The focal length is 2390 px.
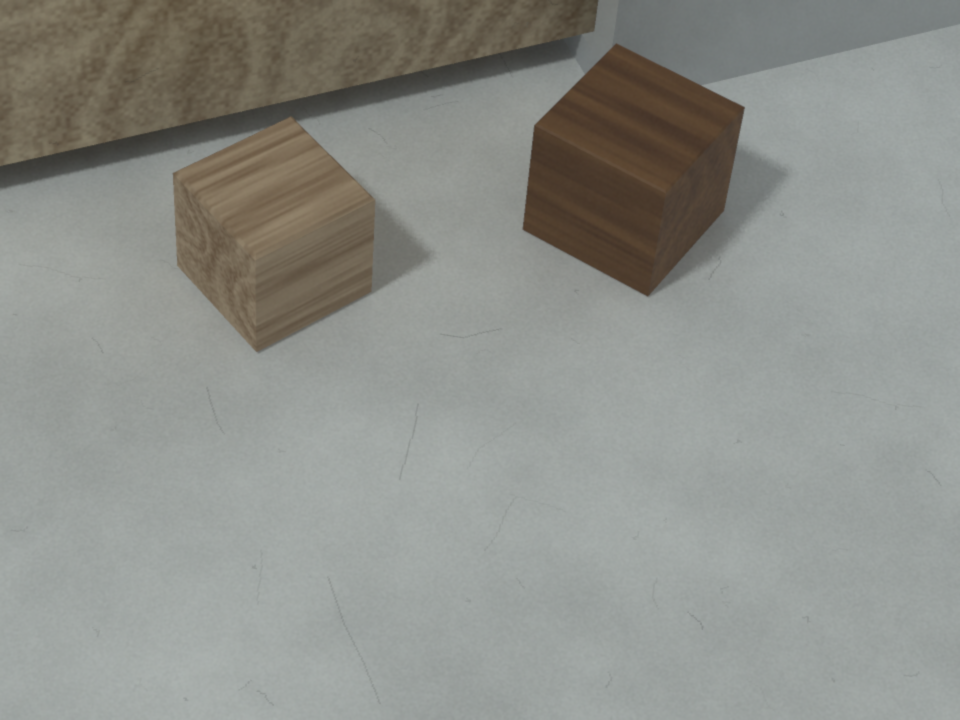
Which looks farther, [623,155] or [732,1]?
[732,1]

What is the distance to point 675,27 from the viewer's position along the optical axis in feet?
1.774

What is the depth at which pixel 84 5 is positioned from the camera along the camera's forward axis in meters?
0.491

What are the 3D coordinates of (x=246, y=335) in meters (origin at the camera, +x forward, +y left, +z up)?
(0.496, 0.049, 0.005)

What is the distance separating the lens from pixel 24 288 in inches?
19.87

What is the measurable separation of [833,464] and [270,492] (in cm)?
11.5

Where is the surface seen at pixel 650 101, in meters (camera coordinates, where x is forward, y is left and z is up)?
(0.507, -0.036, 0.055)

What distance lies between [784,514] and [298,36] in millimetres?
149

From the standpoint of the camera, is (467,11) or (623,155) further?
(467,11)

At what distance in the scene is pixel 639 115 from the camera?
50.4 cm

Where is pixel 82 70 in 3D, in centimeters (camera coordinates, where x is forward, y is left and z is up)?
(50.4, 8.4, 6.1)

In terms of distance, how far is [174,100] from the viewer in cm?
52.0

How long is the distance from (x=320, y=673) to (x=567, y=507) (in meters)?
0.063

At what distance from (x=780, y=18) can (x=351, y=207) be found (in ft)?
0.414

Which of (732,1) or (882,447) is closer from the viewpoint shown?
(882,447)

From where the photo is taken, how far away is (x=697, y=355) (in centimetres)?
50.4

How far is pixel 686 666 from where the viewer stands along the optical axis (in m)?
0.453

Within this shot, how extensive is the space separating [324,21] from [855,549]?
162 mm

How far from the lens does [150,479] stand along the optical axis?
474 millimetres

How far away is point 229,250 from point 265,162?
0.84 inches

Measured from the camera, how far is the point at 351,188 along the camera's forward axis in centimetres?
48.8
